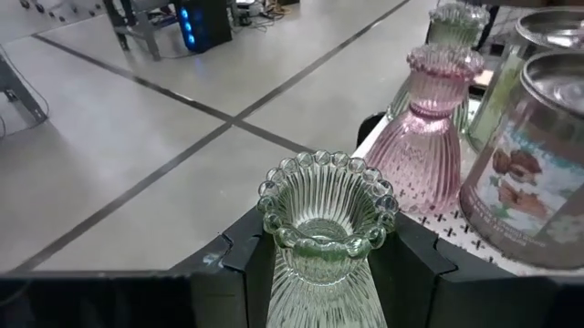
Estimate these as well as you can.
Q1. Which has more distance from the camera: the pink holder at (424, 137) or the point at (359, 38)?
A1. The point at (359, 38).

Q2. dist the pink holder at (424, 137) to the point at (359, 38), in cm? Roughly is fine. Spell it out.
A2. Three hundred fifty-four centimetres.

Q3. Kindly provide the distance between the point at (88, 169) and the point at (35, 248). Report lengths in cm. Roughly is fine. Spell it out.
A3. Fifty-nine centimetres.

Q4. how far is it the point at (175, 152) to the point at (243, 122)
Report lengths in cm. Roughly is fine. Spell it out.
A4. Fifty-four centimetres.

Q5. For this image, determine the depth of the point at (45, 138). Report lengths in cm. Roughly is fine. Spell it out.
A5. Two hundred twenty centimetres.

